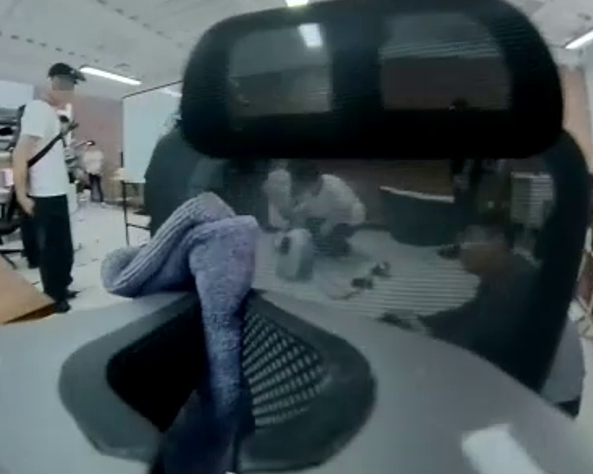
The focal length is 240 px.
Point to the cloth.
Answer:
(206, 261)
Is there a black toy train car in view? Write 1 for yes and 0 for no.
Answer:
0
